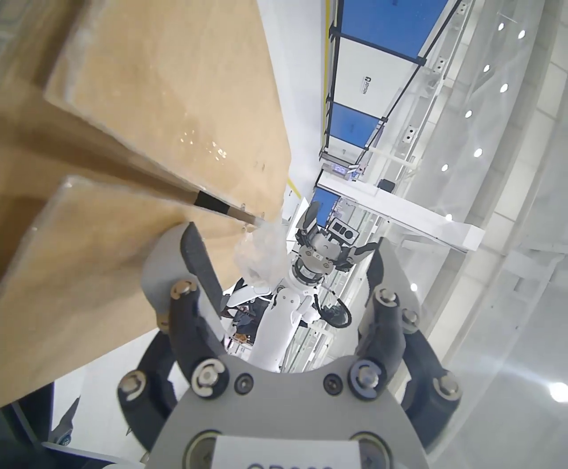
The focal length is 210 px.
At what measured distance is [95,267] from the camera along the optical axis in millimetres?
83

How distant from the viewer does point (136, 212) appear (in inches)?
3.62

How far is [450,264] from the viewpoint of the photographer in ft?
16.02

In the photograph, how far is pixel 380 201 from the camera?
5.40 metres

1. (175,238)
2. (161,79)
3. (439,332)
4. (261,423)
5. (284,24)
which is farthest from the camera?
(439,332)

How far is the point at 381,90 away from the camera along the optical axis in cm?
278.2

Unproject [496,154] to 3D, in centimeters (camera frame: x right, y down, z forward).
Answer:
(471.3, -182.0, 448.3)

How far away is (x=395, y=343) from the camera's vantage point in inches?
2.70

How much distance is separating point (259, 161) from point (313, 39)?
2.61m

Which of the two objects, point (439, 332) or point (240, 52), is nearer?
point (240, 52)

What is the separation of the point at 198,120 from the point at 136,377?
0.370 feet

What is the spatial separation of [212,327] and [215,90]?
0.12m

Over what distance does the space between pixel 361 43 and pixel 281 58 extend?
4.128 feet

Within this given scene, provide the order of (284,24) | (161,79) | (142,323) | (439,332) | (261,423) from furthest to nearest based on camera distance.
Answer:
(439,332) > (284,24) > (142,323) > (161,79) > (261,423)

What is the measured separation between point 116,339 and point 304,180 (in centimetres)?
511.2

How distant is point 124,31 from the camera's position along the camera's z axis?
0.06 metres

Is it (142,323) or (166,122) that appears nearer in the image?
(166,122)

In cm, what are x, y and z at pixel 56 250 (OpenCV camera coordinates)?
(-8.0, 0.5, 6.8)

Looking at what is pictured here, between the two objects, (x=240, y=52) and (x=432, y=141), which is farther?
(x=432, y=141)

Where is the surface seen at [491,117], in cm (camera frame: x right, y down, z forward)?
(474.0, -274.4, 456.9)

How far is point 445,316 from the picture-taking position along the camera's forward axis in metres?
4.56

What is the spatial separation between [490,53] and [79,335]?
26.674 ft

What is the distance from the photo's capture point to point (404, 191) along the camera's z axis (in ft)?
18.58
